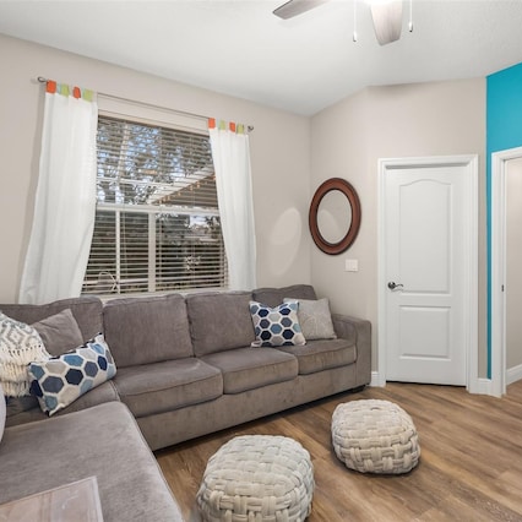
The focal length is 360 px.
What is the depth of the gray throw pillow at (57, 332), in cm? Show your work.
Opposite edges: (42, 341), (78, 325)
Actual size ≈ 24.0 cm
Apparent size = √((78 − 42)² + (341 − 325)²) = 39 px
Depth = focal length × actual size ÷ apparent size = 360 × 24.0 ÷ 39 = 221.5 cm
